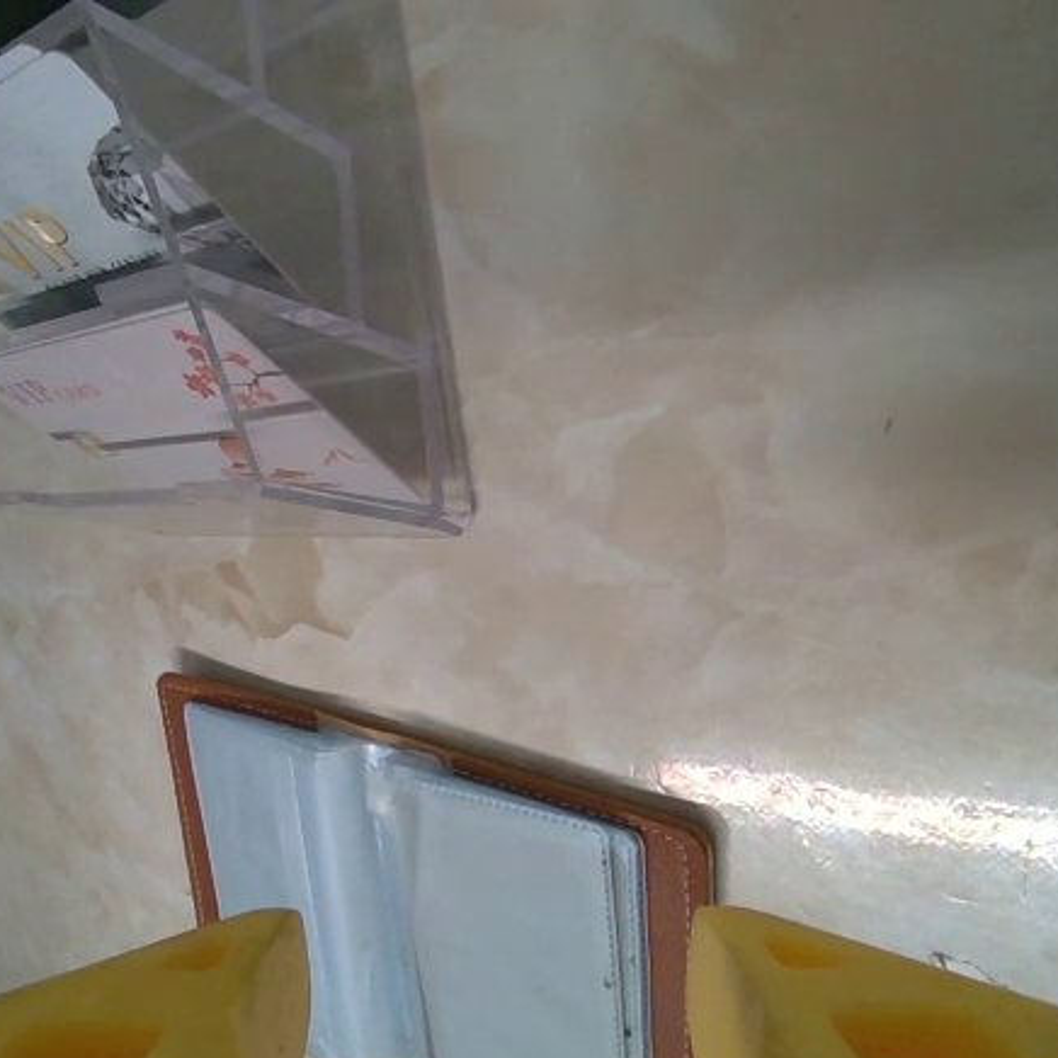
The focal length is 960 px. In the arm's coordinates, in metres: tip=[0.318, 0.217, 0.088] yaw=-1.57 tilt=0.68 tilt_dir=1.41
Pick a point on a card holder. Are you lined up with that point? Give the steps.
Card holder: pixel (474, 916)
Spot straight below the gripper: (804, 685)
Offset right in the image ≈ -0.059 m
Offset up in the image ≈ -0.066 m
Image right, in the arm's axes = (cos(yaw), sin(yaw)) = (cos(-1.57), sin(-1.57)) = (0.001, -1.000)
Image up, in the arm's axes = (-sin(yaw), cos(yaw)) = (1.000, 0.001)
Move = offset right * image right + offset up * image up = -0.059 * (0.001, -1.000) + (-0.066) * (1.000, 0.001) = (-0.066, 0.059) m
Target = tip + move = (0.318, 0.217) + (-0.066, 0.059) = (0.252, 0.276) m
Length of the move = sqrt((-0.066)^2 + 0.059^2) = 0.089 m
Lined up (within 0.02 m)? 0.089 >= 0.02, so no
